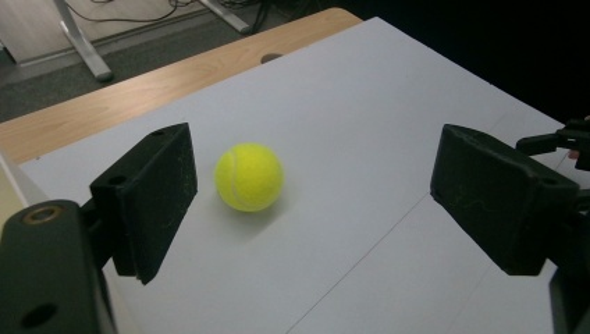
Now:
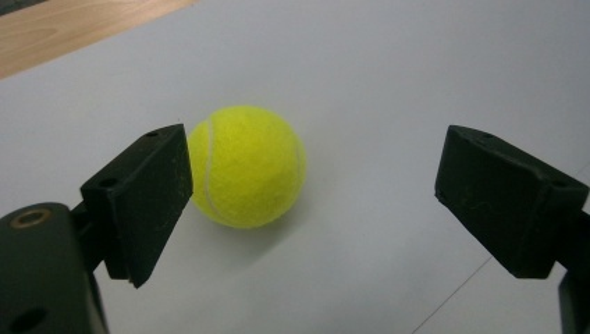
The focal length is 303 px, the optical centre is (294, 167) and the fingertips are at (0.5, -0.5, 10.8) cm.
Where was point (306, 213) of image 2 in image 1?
[286, 207]
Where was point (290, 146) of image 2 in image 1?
[275, 162]
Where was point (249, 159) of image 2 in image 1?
[255, 166]
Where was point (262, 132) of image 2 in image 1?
[261, 154]
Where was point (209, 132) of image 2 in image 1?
[232, 155]
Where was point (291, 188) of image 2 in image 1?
[277, 183]
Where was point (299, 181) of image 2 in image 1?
[281, 181]
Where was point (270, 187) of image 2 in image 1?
[266, 181]
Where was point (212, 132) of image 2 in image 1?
[234, 155]
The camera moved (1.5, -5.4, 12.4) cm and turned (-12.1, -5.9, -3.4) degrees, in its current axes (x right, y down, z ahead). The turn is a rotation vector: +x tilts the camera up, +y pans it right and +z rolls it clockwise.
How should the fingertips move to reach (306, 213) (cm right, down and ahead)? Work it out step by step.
Same point in image 1: (286, 207)
Lens distortion: small
Corrected for the turn = (286, 207) rotated by (12.1, 5.9, 3.4) degrees = (317, 143)
Disparity in y = 143 - 213 = -70 px
Pixels from centre = 143 - 167 = -24 px
Depth = (focal length × move down - pixels from centre × move ahead) / disparity = (303 × (-5.4) - (-24) × 12.4) / (-70) = (-1636.2 - (-297.6)) / (-70) = -1338.6 / (-70) = 19.1 cm
Right of the camera = (x - centre x) × depth / focal length = (306 - 294) × 19.1 / 303 = 0.8 cm
Down from the camera = (y - centre y) × depth / focal length = (213 - 167) × 19.1 / 303 = 2.9 cm
Offset = (right, down, depth) - fingertips = (0.8, 2.9, 19.1) - (0.5, -0.5, 10.8) = (0.3, 3.4, 8.3) cm
Would closing now pinch that exact spot? no
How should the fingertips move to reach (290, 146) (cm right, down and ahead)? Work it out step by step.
Same point in image 1: (275, 162)
Lens distortion: small
Corrected for the turn = (275, 162) rotated by (12.1, 5.9, 3.4) degrees = (309, 97)
Disparity in y = 97 - 146 = -49 px
Pixels from centre = 97 - 167 = -70 px
Depth = (focal length × move down - pixels from centre × move ahead) / disparity = (303 × (-5.4) - (-70) × 12.4) / (-49) = (-1636.2 - (-868)) / (-49) = -768.2 / (-49) = 15.7 cm
Right of the camera = (x - centre x) × depth / focal length = (290 - 294) × 15.7 / 303 = -0.2 cm
Down from the camera = (y - centre y) × depth / focal length = (146 - 167) × 15.7 / 303 = -1.1 cm
Offset = (right, down, depth) - fingertips = (-0.2, -1.1, 15.7) - (0.5, -0.5, 10.8) = (-0.7, -0.6, 4.9) cm
Would closing now pinch that exact spot? no
